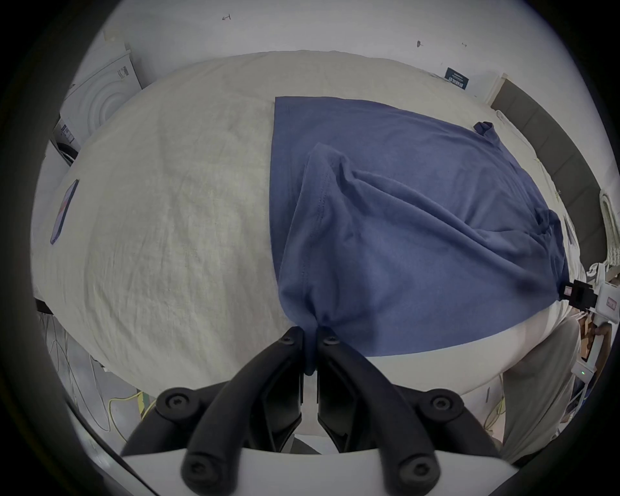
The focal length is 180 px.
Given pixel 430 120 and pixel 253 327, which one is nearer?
pixel 253 327

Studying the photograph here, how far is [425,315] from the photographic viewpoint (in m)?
0.13

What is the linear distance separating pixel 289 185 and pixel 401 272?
0.386 ft

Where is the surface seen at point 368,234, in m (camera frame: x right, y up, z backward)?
(0.046, 0.011, -0.141)

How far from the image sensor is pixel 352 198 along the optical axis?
0.15m

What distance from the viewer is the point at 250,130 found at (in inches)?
7.21

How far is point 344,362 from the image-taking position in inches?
2.72

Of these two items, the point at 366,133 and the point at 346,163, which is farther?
the point at 366,133

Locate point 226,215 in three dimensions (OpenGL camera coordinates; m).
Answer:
(-0.069, 0.027, -0.139)

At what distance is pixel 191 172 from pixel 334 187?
0.15m

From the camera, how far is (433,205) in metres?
0.15

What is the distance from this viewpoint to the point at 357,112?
205 millimetres

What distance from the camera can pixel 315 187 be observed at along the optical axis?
0.14 metres

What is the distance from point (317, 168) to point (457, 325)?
0.647 feet

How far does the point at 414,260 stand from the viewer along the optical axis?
0.14 meters

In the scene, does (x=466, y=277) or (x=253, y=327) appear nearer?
(x=253, y=327)

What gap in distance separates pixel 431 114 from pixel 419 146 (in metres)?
0.18

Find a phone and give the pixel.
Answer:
[63,211]
